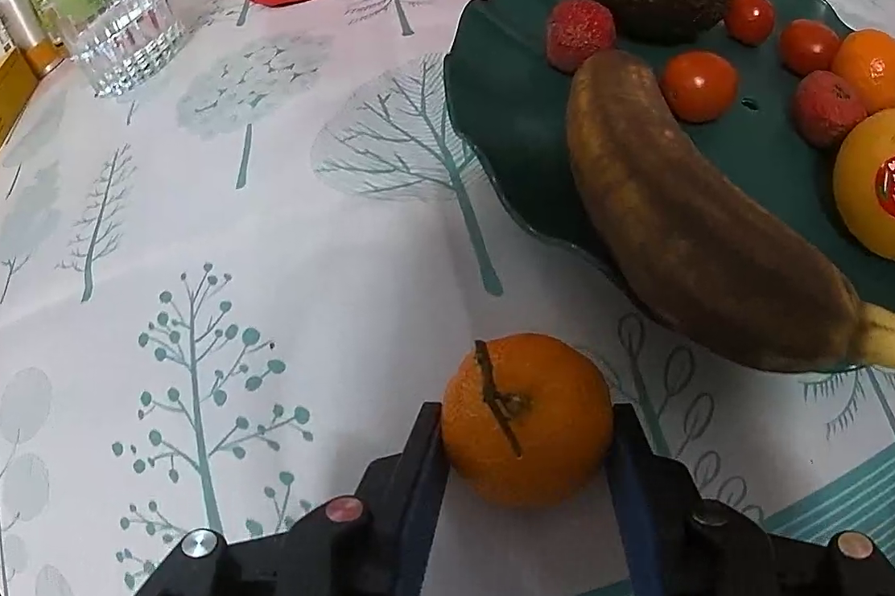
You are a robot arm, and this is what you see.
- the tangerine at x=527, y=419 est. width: 3.7 centimeters
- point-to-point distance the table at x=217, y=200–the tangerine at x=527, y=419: 15.4 centimeters
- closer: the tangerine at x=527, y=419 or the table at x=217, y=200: the tangerine
